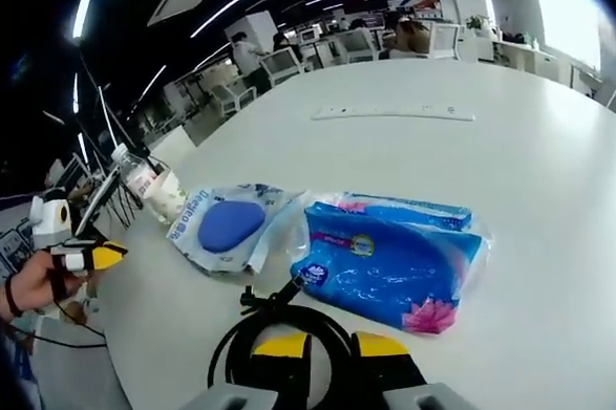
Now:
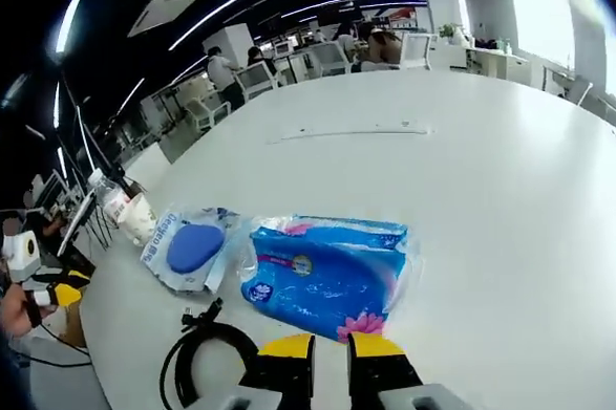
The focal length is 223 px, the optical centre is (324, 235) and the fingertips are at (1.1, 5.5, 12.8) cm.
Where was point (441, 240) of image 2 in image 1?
[499, 227]
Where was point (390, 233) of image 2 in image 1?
[452, 216]
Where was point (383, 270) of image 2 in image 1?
[454, 253]
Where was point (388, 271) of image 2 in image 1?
[460, 254]
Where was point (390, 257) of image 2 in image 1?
[463, 240]
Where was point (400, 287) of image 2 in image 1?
[474, 272]
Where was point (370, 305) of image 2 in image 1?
[437, 291]
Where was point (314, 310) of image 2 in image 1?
[377, 296]
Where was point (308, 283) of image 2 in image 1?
[369, 266]
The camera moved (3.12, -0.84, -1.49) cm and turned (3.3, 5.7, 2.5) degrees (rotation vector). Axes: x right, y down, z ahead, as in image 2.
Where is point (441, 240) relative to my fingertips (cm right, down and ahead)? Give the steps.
Same point in image 1: (499, 227)
Lens distortion: too large to triangulate
Estimated depth ≈ 17.9 cm
Right of the camera ≈ 10.4 cm
Down from the camera ≈ 0.5 cm
From the fingertips = (right, down, depth) - fingertips = (10.4, 0.5, 17.9) - (1.1, 5.5, 12.8) = (9.3, -5.0, 5.1) cm
Between the fingers? no
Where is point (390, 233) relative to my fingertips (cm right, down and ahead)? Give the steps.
Same point in image 1: (452, 216)
Lens distortion: too large to triangulate
Estimated depth ≈ 18.7 cm
Right of the camera ≈ 5.7 cm
Down from the camera ≈ -0.2 cm
From the fingertips = (right, down, depth) - fingertips = (5.7, -0.2, 18.7) - (1.1, 5.5, 12.8) = (4.6, -5.7, 5.9) cm
Between the fingers? no
